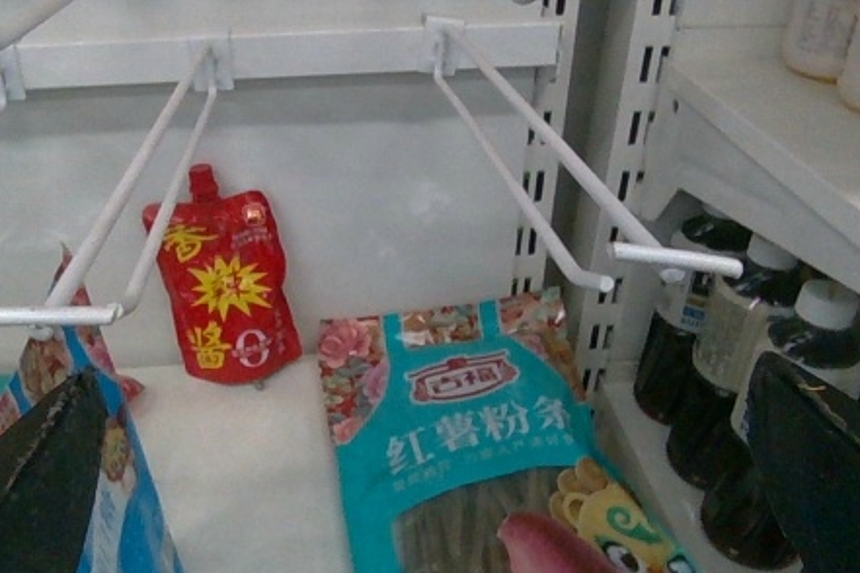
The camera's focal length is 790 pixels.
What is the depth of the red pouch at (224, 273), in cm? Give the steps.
Actual size ≈ 9.1 cm
Edge pixels: (166, 289), (283, 258)
Apparent size = sqrt((283 - 166)^2 + (289 - 258)^2) = 121 px
Distance = focal length * actual size / apparent size = 790 * 9.1 / 121 = 59.4 cm
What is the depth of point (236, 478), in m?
0.535
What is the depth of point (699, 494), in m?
0.582
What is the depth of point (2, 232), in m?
0.568
